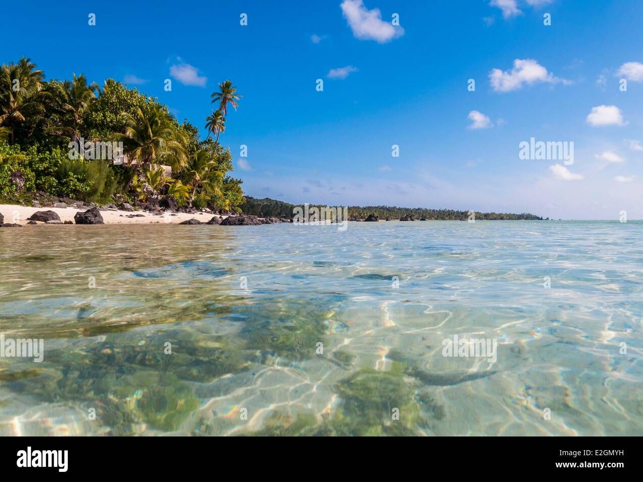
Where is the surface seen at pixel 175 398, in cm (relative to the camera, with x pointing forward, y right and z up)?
(218, -89, -97)

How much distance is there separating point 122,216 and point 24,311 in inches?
1017

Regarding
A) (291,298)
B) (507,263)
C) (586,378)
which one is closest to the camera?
(586,378)

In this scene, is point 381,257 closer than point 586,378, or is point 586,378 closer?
point 586,378

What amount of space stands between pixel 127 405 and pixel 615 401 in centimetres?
292

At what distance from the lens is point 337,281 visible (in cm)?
563

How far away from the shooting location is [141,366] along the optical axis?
2521 mm

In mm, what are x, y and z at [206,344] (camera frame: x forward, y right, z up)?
(2958, -954, -862)

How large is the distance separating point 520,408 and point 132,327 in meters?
3.17

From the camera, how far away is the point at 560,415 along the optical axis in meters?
2.05

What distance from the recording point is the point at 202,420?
6.57 ft

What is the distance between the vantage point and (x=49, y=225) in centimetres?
1998

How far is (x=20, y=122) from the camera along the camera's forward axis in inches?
1133

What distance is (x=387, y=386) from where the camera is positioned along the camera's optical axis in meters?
2.35

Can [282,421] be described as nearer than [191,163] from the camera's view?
Yes

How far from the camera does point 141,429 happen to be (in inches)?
74.8

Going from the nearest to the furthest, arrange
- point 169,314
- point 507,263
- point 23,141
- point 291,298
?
point 169,314
point 291,298
point 507,263
point 23,141

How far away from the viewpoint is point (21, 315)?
358 cm

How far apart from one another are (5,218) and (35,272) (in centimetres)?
1906

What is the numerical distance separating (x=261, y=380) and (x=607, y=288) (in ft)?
17.3

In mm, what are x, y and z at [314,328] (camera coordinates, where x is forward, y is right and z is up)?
(3390, -63, -833)

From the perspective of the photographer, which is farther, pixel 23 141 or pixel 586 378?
pixel 23 141

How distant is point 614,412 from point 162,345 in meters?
3.11
